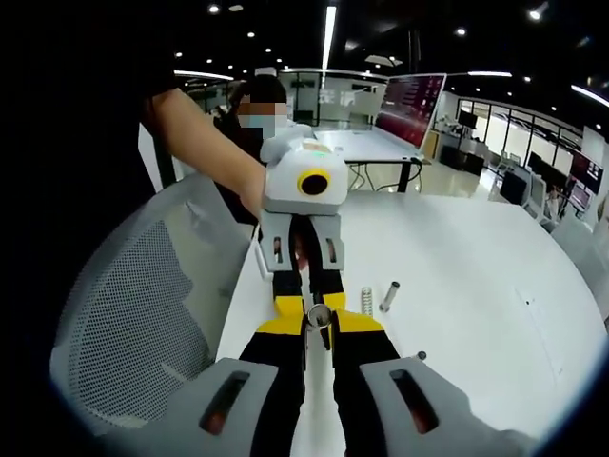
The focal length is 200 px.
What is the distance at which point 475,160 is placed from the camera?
368.8 centimetres

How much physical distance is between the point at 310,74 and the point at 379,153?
227.73 inches

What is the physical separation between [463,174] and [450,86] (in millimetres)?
2862

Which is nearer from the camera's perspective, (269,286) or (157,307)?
(157,307)

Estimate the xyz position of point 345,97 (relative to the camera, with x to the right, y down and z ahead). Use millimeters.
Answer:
(930, -3597, 4861)

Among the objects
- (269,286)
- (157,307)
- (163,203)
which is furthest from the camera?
(269,286)

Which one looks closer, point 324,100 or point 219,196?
point 219,196

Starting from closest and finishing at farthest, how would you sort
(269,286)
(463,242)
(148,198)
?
(148,198) < (269,286) < (463,242)

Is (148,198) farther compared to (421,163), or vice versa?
(421,163)

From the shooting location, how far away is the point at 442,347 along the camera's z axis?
202 millimetres

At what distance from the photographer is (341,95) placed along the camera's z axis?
15.920ft

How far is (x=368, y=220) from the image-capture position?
1.561 feet

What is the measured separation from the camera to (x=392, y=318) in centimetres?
25.5

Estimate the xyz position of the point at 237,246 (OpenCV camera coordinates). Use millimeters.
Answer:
(-143, 41, 363)

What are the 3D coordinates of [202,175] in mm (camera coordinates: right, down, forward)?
(-192, -85, 305)

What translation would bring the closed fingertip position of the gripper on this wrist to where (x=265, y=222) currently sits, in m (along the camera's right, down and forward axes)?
(-0.048, -0.064, 0.057)

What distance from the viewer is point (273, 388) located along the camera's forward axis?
0.150 feet

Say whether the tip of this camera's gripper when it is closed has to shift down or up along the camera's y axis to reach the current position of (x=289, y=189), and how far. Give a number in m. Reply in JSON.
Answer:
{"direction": "up", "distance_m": 0.091}

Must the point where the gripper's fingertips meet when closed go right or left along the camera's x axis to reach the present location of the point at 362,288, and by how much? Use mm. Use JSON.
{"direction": "right", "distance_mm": 71}

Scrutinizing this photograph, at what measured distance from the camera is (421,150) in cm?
43.1

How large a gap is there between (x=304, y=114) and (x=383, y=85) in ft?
8.07

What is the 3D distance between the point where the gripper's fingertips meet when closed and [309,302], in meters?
0.17

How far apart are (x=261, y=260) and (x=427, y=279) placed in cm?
29.8

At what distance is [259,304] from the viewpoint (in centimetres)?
27.5

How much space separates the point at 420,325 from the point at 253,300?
0.25 meters

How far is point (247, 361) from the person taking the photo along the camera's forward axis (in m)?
0.06

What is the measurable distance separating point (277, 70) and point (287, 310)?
622.8cm
